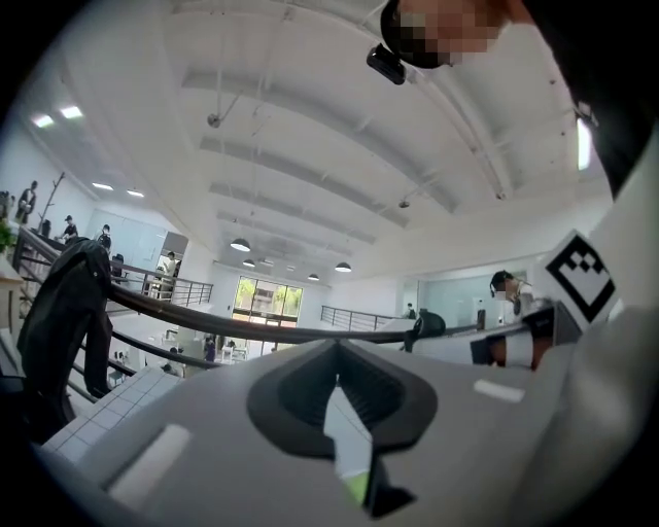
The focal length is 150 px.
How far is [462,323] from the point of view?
384.6cm

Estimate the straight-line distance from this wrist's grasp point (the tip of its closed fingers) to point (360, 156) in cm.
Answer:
316.1

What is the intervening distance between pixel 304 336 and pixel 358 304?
16.612 feet

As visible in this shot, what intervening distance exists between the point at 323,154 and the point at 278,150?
0.890 metres

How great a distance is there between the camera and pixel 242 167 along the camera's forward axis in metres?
2.871

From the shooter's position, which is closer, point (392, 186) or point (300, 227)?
point (392, 186)

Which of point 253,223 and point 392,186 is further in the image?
point 253,223

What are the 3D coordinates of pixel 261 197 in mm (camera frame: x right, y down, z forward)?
(-1983, -1853, 3892)

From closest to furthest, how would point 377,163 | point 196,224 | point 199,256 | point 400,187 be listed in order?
1. point 377,163
2. point 400,187
3. point 196,224
4. point 199,256

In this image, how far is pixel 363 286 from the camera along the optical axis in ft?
18.307

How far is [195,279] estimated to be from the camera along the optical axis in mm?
4299

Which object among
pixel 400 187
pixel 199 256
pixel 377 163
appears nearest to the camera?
pixel 377 163

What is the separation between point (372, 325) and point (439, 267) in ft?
9.203

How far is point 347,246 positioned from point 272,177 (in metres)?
3.469

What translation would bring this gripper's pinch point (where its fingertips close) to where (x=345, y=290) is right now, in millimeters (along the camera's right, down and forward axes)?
(513, 1049, 6149)

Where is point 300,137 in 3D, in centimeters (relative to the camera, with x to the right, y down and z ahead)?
(-56.2, -219.0, 222.3)

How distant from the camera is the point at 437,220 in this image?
3627 mm

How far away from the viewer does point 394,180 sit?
2.881m

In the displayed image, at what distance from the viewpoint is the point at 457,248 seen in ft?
9.980

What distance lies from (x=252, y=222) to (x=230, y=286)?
273.2cm

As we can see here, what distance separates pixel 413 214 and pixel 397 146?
7.069ft

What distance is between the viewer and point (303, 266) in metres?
6.443

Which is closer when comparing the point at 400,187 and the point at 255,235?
the point at 400,187

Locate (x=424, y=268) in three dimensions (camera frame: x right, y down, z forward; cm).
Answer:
(235.0, 11.0, 363.8)

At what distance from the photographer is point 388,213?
3.969 metres

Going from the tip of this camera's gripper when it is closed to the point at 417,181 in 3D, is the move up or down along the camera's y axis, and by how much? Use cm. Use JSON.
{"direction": "up", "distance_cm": 160.3}

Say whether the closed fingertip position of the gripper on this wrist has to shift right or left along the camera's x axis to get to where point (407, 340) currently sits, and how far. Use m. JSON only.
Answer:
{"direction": "right", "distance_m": 0.443}
